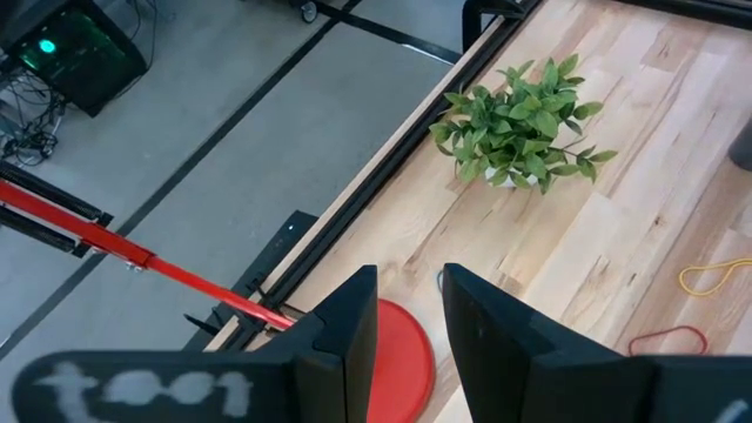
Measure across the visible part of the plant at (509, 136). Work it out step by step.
Actual size ≈ 16.0 cm
Opposite edges: (449, 155), (601, 109)
Size in pixels = sqrt((601 - 449)^2 + (155 - 109)^2) = 159 px
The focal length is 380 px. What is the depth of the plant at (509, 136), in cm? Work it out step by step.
Depth = focal length * actual size / size in pixels = 380 * 16.0 / 159 = 38.2 cm
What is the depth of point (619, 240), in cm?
42.8
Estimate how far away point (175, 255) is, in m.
1.662
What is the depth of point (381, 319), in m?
0.424
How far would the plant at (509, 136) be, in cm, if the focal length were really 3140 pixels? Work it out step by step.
Depth = focal length * actual size / size in pixels = 3140 * 16.0 / 159 = 316.0 cm
